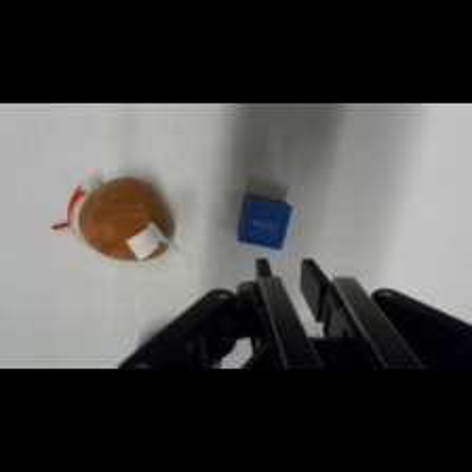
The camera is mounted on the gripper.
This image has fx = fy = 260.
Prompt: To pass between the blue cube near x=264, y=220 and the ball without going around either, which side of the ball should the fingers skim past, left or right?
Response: Right

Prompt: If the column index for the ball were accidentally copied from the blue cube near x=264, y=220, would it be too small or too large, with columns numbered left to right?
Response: Too large

